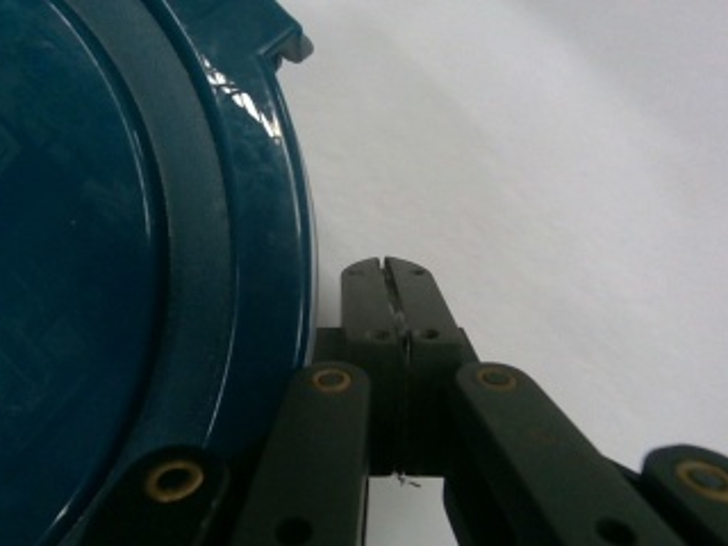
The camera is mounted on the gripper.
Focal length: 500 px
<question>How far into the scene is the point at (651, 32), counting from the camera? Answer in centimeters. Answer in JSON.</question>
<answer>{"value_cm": 15.0}</answer>
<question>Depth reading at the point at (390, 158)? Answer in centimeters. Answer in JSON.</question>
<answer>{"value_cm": 13.8}</answer>
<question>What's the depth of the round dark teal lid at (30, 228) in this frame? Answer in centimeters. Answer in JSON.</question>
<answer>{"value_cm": 9.5}</answer>
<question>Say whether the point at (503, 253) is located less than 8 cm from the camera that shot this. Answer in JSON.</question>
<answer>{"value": false}</answer>
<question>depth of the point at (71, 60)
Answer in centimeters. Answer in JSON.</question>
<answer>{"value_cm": 9.6}</answer>
